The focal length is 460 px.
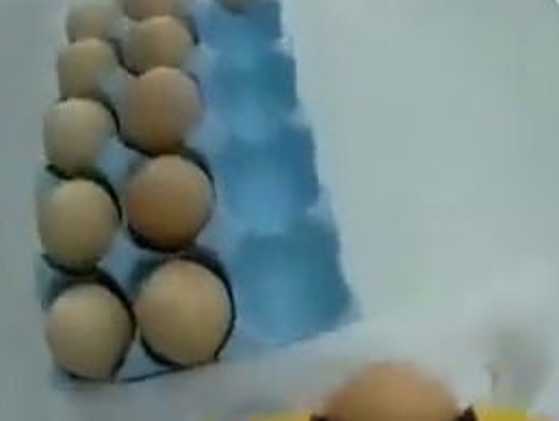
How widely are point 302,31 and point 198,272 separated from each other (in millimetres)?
153

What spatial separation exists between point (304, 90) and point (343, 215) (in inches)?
2.87

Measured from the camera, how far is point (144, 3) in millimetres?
228

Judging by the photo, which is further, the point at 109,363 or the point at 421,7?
the point at 421,7

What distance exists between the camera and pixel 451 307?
0.180m

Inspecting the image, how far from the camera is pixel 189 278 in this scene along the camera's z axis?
0.169 metres

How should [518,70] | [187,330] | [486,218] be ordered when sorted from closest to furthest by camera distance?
1. [187,330]
2. [486,218]
3. [518,70]

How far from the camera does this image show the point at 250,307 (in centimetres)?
17.6

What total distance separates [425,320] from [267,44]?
0.526 feet

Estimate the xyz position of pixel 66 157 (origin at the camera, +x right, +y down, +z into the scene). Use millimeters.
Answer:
(-99, -22, 191)

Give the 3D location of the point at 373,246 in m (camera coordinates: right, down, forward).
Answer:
(0.041, 0.016, 0.195)

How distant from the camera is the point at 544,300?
0.175 meters

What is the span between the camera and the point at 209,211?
0.185 meters

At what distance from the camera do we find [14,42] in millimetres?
283

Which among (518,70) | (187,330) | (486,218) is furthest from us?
(518,70)

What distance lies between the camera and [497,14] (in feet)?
0.796

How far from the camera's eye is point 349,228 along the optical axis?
19.9cm

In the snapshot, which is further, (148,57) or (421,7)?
(421,7)

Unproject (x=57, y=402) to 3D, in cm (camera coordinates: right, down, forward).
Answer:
(-10.9, 8.7, 18.2)

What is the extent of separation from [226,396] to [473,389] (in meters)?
0.102

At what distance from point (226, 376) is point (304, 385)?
0.106 feet

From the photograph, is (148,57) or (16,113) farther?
(16,113)

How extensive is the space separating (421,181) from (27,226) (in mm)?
206
